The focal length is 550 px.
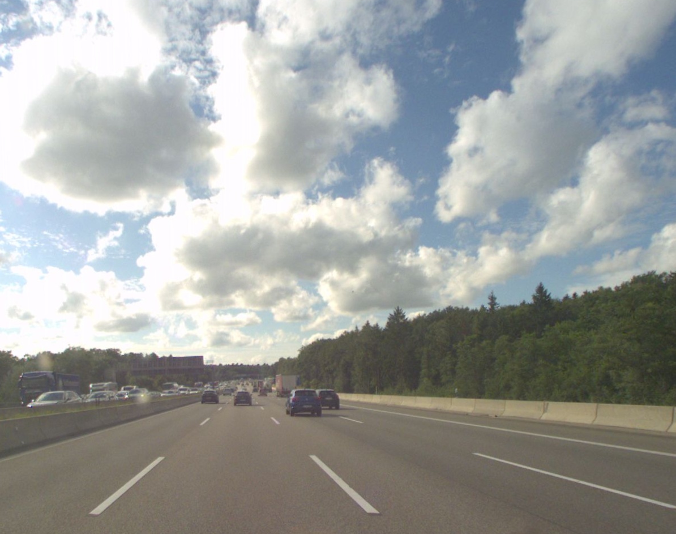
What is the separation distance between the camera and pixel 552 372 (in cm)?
6957

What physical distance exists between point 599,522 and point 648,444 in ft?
33.2

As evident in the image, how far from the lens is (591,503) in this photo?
7.35 meters

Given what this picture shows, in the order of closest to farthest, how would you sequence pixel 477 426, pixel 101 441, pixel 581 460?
pixel 581 460 < pixel 101 441 < pixel 477 426

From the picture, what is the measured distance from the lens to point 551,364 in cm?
6888

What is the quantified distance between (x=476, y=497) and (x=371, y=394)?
4921cm

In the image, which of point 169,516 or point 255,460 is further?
point 255,460

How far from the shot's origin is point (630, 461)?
11.5 meters

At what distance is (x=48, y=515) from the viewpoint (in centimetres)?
580

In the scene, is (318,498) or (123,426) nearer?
(318,498)

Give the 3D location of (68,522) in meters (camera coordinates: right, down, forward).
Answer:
(-3.11, 2.85, 5.49)

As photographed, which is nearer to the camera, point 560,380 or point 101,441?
point 101,441

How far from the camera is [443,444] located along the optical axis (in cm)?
1447

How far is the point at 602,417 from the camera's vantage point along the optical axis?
21.2m

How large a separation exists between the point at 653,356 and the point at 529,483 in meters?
56.9

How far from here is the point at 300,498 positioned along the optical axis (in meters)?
7.33

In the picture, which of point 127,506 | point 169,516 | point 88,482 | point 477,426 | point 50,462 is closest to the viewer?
point 169,516

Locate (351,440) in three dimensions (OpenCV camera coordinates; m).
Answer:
(0.33, 4.97, 15.73)

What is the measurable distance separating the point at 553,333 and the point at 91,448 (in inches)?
3109

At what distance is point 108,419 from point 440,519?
20.8 m

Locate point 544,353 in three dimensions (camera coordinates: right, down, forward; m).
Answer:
(27.12, 12.16, 80.59)

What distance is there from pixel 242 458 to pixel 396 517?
20.4 ft

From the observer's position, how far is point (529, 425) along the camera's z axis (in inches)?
867
